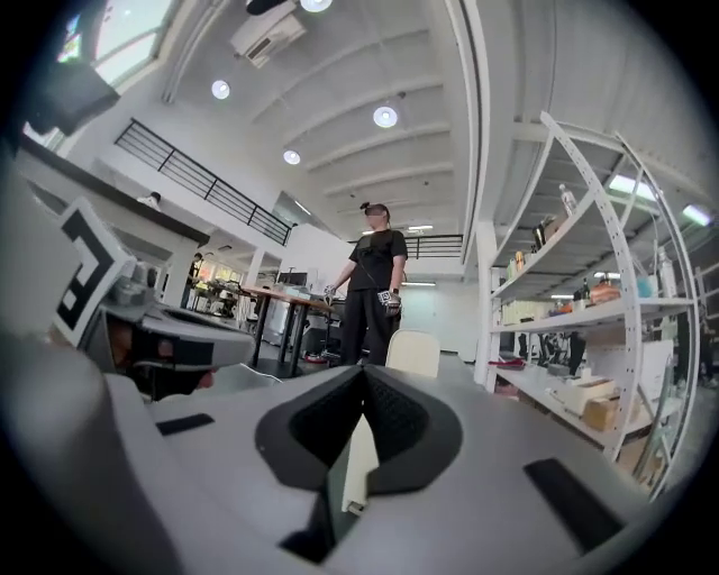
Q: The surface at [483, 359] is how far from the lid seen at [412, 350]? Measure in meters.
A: 1.91 metres
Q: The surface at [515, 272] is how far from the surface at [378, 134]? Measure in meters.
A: 5.31 metres
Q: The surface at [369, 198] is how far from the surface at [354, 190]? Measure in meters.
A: 0.68 metres
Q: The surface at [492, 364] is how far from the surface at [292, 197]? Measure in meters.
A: 7.24 metres
